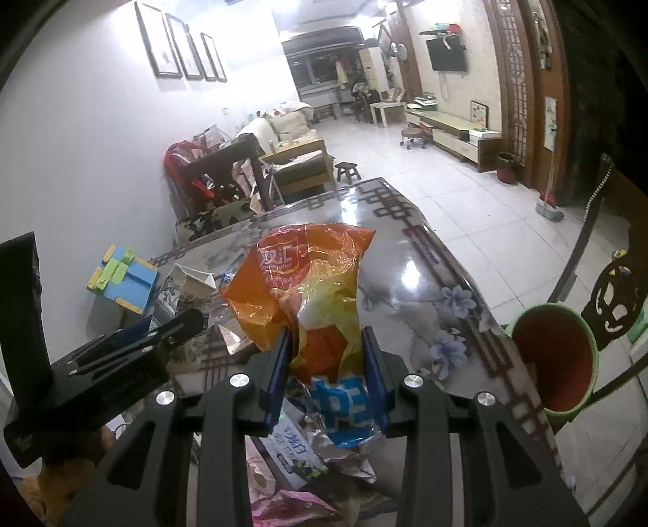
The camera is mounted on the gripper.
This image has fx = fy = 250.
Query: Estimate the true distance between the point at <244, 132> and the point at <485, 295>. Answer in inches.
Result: The distance is about 88.8 inches.
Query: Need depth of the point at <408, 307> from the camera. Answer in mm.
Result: I'd say 374 millimetres.
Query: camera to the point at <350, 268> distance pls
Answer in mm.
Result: The depth is 121 millimetres.
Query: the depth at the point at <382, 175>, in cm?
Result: Somewhere near 243.9 centimetres.
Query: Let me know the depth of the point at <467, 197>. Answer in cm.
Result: Roughly 181.5 centimetres from the viewpoint.
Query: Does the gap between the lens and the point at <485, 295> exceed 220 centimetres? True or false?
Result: false
